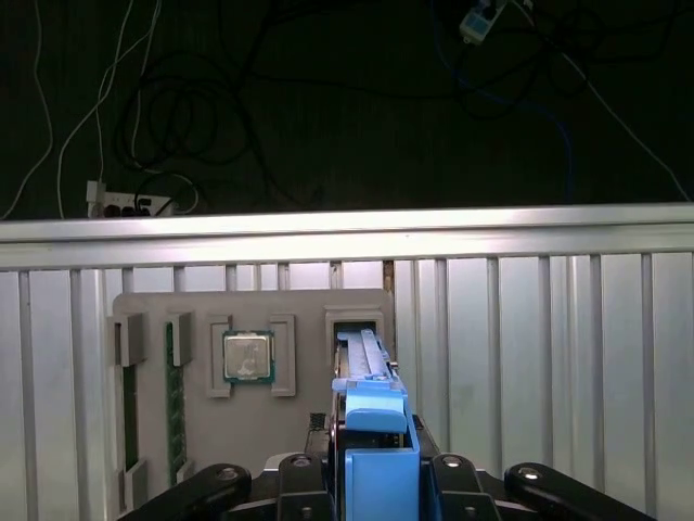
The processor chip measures 3 cm across.
